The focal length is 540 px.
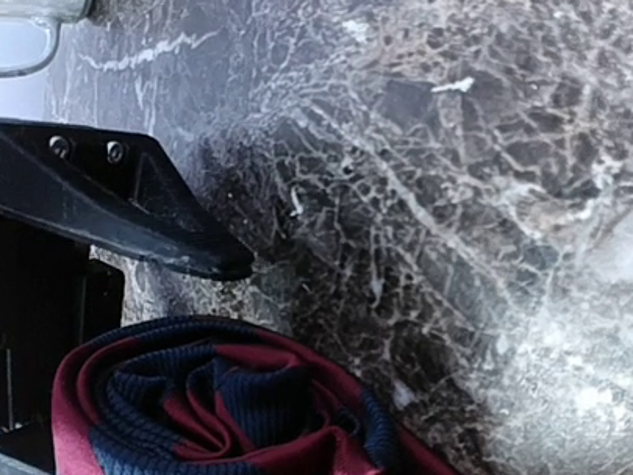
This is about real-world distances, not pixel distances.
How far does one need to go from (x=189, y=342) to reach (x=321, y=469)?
4.8 centimetres

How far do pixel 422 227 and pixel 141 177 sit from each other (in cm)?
9.8

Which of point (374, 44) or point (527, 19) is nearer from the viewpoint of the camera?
point (527, 19)

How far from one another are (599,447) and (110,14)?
1.056 ft

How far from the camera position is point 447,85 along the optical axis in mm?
82

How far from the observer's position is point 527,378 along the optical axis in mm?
72

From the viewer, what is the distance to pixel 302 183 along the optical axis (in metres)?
0.118

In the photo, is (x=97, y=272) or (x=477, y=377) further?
(x=97, y=272)

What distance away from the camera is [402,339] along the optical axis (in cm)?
9.4

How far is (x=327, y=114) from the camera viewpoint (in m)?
0.110

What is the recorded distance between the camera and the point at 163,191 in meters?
0.146

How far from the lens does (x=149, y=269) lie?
22.1 cm

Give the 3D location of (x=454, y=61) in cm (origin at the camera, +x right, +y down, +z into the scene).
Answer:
(2.2, -2.8, 8.1)

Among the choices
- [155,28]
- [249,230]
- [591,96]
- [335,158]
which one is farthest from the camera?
[155,28]

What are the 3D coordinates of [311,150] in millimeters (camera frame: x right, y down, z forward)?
(-1, -19, 115)

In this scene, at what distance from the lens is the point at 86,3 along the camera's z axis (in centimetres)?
32.9

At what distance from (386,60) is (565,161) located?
0.136ft

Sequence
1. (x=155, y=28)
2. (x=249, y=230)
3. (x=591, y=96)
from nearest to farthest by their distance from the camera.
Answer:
(x=591, y=96)
(x=249, y=230)
(x=155, y=28)

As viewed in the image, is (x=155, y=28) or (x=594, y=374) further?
(x=155, y=28)

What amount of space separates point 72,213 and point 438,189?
86 mm

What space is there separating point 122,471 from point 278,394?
3.3 centimetres

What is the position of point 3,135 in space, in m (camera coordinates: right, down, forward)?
(-0.082, -0.027, 0.122)

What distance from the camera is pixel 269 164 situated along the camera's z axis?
130 mm
